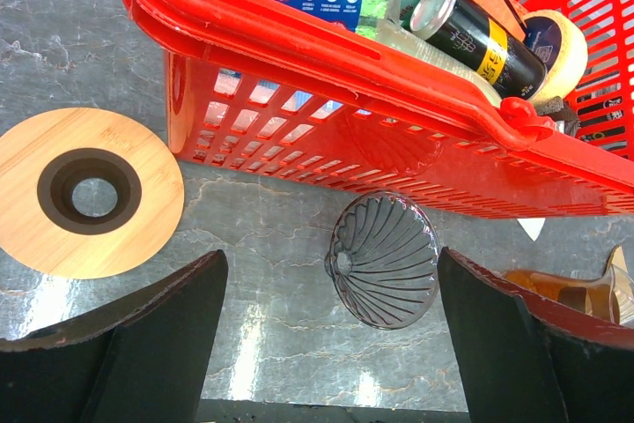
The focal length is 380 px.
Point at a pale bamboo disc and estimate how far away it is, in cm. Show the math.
Location: (11, 194)
Opposite edges: (80, 107), (80, 278)
Apparent size = 278 − 107 = 171 px
Physical size ≈ 11.7 cm
Distance = focal length × physical size / apparent size = 380 × 11.7 / 171 = 26.0 cm
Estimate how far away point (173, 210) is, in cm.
28.3
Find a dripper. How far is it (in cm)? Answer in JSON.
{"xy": [385, 260], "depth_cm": 36.8}
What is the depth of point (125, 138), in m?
0.274
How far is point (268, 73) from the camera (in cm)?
11.7
